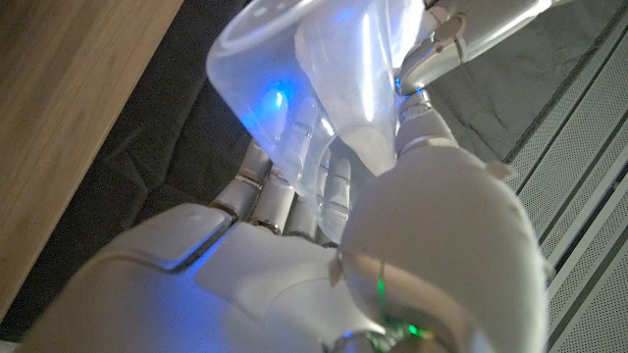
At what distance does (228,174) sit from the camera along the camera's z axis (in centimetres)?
44.6

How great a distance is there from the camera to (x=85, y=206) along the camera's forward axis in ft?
1.298

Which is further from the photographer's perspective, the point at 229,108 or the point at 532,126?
the point at 532,126

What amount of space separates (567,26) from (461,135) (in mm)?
367

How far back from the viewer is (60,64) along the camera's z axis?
22.3cm

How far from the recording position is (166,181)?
0.421m

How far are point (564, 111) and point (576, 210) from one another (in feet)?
0.864

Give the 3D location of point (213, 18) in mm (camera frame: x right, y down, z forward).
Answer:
(-182, -269, 381)

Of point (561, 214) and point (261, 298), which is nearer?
point (261, 298)

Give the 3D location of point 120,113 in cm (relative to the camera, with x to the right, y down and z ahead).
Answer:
(-33.8, -11.3, 37.4)

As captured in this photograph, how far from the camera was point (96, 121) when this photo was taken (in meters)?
0.320

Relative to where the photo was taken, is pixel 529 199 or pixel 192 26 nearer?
pixel 192 26

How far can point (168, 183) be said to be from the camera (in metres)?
0.423

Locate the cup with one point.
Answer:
(294, 78)

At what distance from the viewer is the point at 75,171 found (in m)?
0.338

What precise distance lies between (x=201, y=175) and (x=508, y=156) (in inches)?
32.34

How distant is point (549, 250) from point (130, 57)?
41.67 inches

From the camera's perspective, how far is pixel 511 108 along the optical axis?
60.0 centimetres
